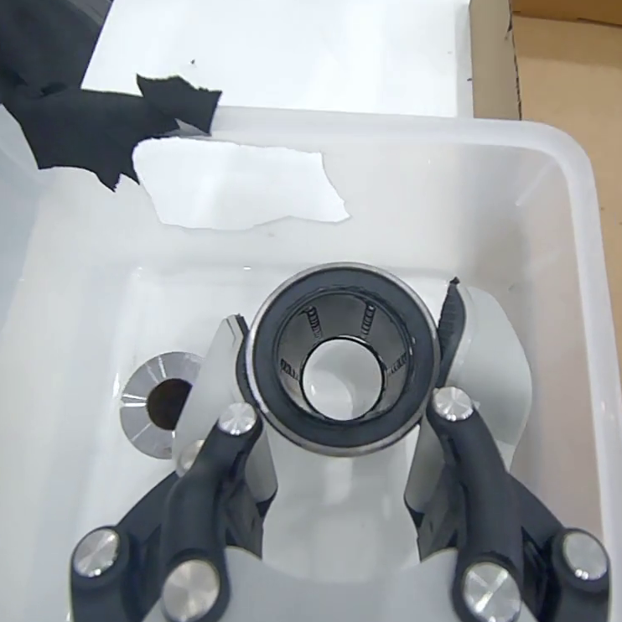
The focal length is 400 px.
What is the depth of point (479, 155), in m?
0.127
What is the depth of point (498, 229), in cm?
15.9
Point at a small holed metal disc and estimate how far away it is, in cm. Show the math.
Position in the image: (155, 396)
Edge pixels: (138, 449), (170, 352)
Size in the image = sqrt((170 - 138)**2 + (449 - 352)**2) = 102 px
Physical size ~ 3.5 cm
Depth = focal length * physical size / size in the image = 400 * 3.5 / 102 = 13.7 cm
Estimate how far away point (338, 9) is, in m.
0.268
